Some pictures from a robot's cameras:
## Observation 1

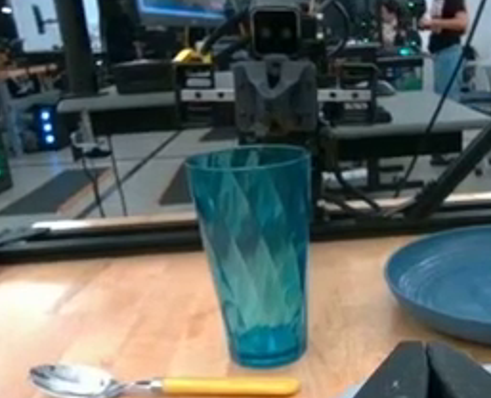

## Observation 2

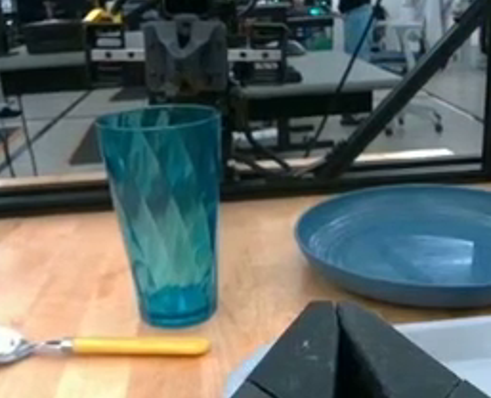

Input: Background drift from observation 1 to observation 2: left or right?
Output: Left.
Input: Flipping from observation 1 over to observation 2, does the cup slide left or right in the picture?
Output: Left.
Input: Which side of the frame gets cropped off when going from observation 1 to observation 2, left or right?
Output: Left.
